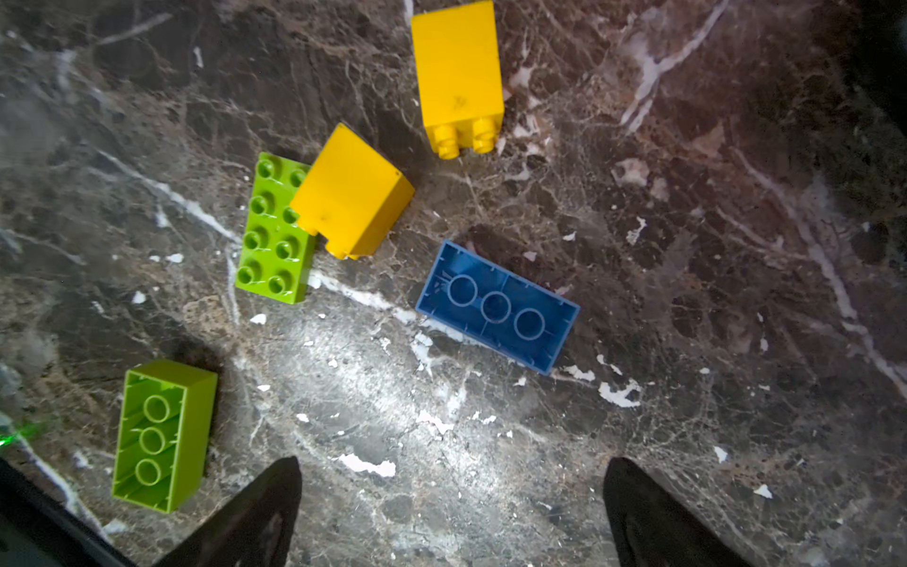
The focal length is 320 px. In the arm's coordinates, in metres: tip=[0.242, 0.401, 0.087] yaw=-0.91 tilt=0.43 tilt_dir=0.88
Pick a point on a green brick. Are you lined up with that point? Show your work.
Green brick: pixel (168, 390)
Spot straight below the gripper: (460, 389)
Offset right in the picture ≈ -0.147 m
Offset up in the picture ≈ 0.002 m
Picture right, in the arm's axes = (cos(yaw), sin(yaw)) = (cos(-0.91), sin(-0.91)) = (0.614, -0.790)
Picture up, in the arm's axes = (-sin(yaw), cos(yaw)) = (0.790, 0.614)
Move = offset right * picture right + offset up * picture up = -0.147 * (0.614, -0.790) + 0.002 * (0.790, 0.614) = (-0.089, 0.117) m
Goal = tip + move = (0.242, 0.401) + (-0.089, 0.117) = (0.153, 0.518) m
Length of the move = sqrt((-0.089)^2 + 0.117^2) = 0.147 m
Lined up (within 0.02 m)? 0.147 >= 0.02, so no
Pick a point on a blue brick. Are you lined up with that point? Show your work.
Blue brick: pixel (476, 296)
Spot straight below the gripper: (460, 389)
Offset right in the picture ≈ 0.008 m
Offset up in the picture ≈ 0.046 m
Picture right, in the arm's axes = (cos(yaw), sin(yaw)) = (cos(-0.91), sin(-0.91)) = (0.614, -0.790)
Picture up, in the arm's axes = (-sin(yaw), cos(yaw)) = (0.790, 0.614)
Move = offset right * picture right + offset up * picture up = 0.008 * (0.614, -0.790) + 0.046 * (0.790, 0.614) = (0.041, 0.022) m
Goal = tip + move = (0.242, 0.401) + (0.041, 0.022) = (0.283, 0.423) m
Length of the move = sqrt(0.041^2 + 0.022^2) = 0.047 m
Lined up (within 0.02 m)? 0.047 >= 0.02, so no
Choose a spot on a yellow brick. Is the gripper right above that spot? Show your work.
Yellow brick: pixel (455, 36)
Spot straight below the gripper: (460, 389)
Offset right in the picture ≈ -0.001 m
Offset up in the picture ≈ 0.140 m
Picture right, in the arm's axes = (cos(yaw), sin(yaw)) = (cos(-0.91), sin(-0.91)) = (0.614, -0.790)
Picture up, in the arm's axes = (-sin(yaw), cos(yaw)) = (0.790, 0.614)
Move = offset right * picture right + offset up * picture up = -0.001 * (0.614, -0.790) + 0.140 * (0.790, 0.614) = (0.110, 0.087) m
Goal = tip + move = (0.242, 0.401) + (0.110, 0.087) = (0.352, 0.488) m
Length of the move = sqrt(0.110^2 + 0.087^2) = 0.140 m
Lined up (within 0.02 m)? 0.140 >= 0.02, so no
